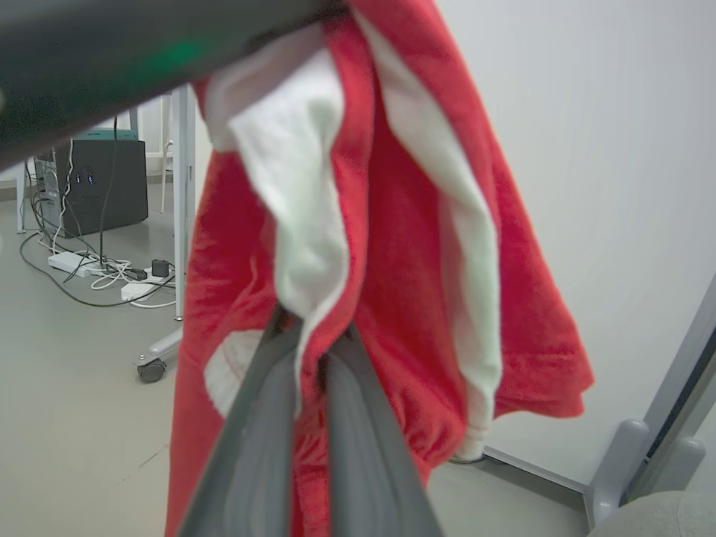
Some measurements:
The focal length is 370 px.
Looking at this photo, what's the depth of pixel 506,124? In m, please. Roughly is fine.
around 0.58 m
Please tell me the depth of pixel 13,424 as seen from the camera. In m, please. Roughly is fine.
around 0.64 m
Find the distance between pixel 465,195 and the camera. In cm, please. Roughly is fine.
around 7 cm
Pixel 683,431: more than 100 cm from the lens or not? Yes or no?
no
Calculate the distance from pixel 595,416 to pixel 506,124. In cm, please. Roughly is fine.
around 50 cm
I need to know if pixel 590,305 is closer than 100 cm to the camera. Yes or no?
yes
